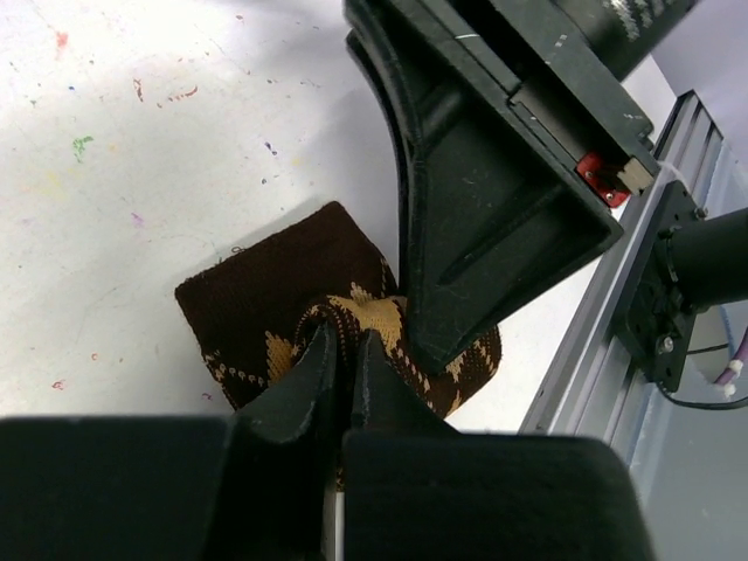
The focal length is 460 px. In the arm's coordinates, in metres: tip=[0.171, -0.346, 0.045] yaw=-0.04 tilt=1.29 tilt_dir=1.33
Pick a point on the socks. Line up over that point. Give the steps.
Socks: at (263, 306)
Going straight down, the gripper lands at: (305, 355)
Error right in the image ≈ -0.024 m
Error up in the image ≈ 0.011 m
Image right, in the arm's axes = (cos(yaw), sin(yaw)) = (cos(-0.04), sin(-0.04)) = (0.999, -0.040)
Image up, in the arm's axes = (-sin(yaw), cos(yaw)) = (0.040, 0.999)
Move = error right × image right + error up × image up = -0.024 × (0.999, -0.040) + 0.011 × (0.040, 0.999) = (-0.024, 0.012) m
Goal = tip + move = (0.171, -0.346) + (-0.024, 0.012) = (0.147, -0.334) m
Distance to move = √((-0.024)² + 0.012²) = 0.027 m
Already lined up (within 0.02 m)? 0.027 ≥ 0.02, so no
